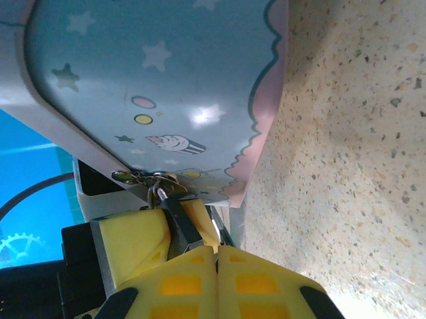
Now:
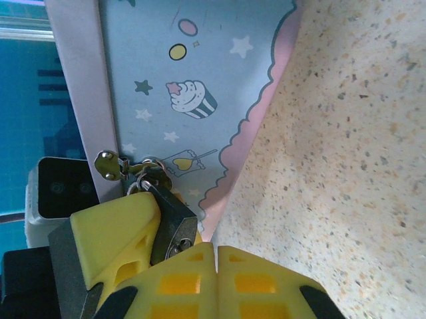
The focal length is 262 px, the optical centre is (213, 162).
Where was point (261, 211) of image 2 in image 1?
[288, 185]
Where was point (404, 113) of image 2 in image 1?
out of view
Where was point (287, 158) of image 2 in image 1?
[318, 145]
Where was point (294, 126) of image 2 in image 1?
[330, 114]
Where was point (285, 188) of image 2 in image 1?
[313, 176]
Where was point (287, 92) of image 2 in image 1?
[326, 68]
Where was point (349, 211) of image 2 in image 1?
[378, 234]
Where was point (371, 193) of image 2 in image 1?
[407, 231]
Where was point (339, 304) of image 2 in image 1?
[352, 305]
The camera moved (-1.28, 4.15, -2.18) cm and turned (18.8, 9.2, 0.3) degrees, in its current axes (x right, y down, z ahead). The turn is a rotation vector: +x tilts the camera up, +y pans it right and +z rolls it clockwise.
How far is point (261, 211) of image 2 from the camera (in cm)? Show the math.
Match in image 1: (288, 185)
Lens distortion: small
Without the rotation = (288, 185) rotated by (-18.8, -9.2, -0.3) degrees = (249, 275)
Disparity in y = 275 - 211 = 64 px
Pixels from centre = 275 - 162 = 113 px
Depth = (focal length × move down - pixels from centre × move ahead) / disparity = (262 × 4.15 - 113 × (-2.18)) / 64 = (1087.3 - (-246.34)) / 64 = 1333.64 / 64 = 20.8 cm
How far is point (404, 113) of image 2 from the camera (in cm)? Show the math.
Match in image 1: out of view, so can't triangulate
Estimated depth ≈ 9.6 cm
